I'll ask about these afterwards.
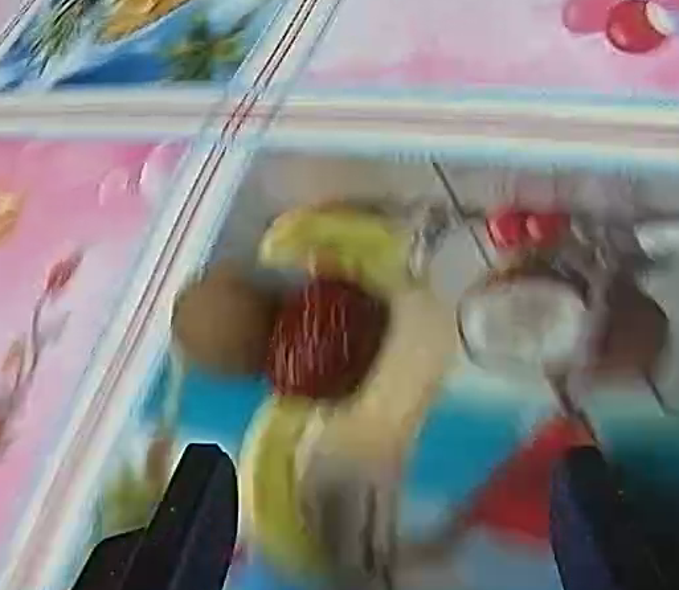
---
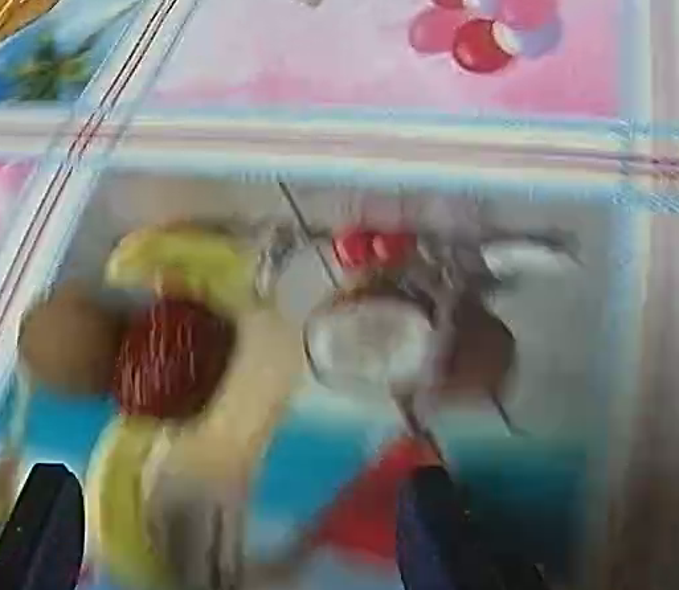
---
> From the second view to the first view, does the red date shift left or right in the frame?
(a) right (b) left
a
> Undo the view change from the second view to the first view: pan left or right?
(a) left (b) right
b
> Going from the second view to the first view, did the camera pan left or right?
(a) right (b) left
b
